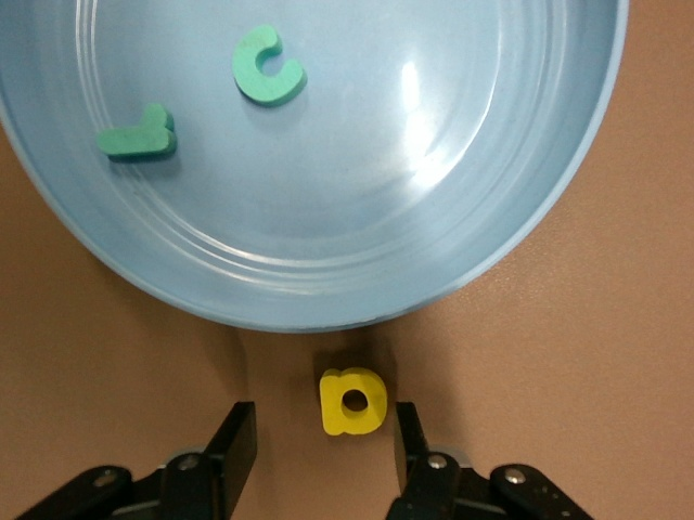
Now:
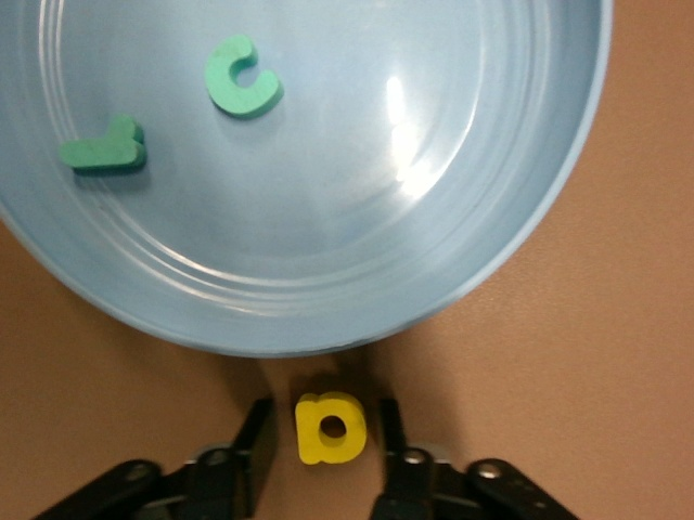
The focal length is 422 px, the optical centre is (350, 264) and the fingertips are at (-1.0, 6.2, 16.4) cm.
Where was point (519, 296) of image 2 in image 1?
[534, 276]
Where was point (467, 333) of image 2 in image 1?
[484, 311]
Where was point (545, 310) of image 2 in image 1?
[560, 289]
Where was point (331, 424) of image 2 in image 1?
[353, 398]
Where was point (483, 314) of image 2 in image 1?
[498, 293]
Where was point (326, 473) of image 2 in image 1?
[348, 444]
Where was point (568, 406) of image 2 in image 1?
[581, 382]
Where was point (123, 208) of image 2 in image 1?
[155, 193]
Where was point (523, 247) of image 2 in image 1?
[537, 229]
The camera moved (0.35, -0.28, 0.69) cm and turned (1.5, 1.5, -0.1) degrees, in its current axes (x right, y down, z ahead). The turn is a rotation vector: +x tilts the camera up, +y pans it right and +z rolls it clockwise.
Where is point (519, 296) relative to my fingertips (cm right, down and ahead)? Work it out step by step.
In image 1: (534, 276)
Lens distortion: small
With the camera's turn undone = (534, 276) rotated by (-1.5, -1.5, 0.1) degrees = (521, 287)
Disparity in y = 287 - 296 = -9 px, too small to triangulate
Depth ~ 15.1 cm
Right of the camera = (x - centre x) * depth / focal length = (519 - 350) * 15.1 / 422 = 6.0 cm
Down from the camera = (y - centre y) * depth / focal length = (296 - 264) * 15.1 / 422 = 1.1 cm
Offset = (right, down, depth) - fingertips = (6.0, 1.1, 15.1) - (-1.0, 6.2, 16.4) = (7.0, -5.1, -1.3) cm
Between the fingers? no
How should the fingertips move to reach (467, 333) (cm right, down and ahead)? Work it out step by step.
In image 1: (484, 311)
Lens distortion: small
With the camera's turn undone = (484, 311) rotated by (-1.5, -1.5, 0.1) degrees = (472, 322)
Disparity in y = 322 - 333 = -11 px
Pixels from centre = 322 - 264 = 58 px
Depth = (focal length * move down - pixels from centre * move ahead) / disparity = (422 * (-0.28) - 58 * 0.69) / (-11) = (-118.16 - 40.02) / (-11) = -158.18 / (-11) = 14.4 cm
Right of the camera = (x - centre x) * depth / focal length = (467 - 350) * 14.4 / 422 = 4.0 cm
Down from the camera = (y - centre y) * depth / focal length = (333 - 264) * 14.4 / 422 = 2.4 cm
Offset = (right, down, depth) - fingertips = (4.0, 2.4, 14.4) - (-1.0, 6.2, 16.4) = (5.0, -3.8, -2.0) cm
Between the fingers? no
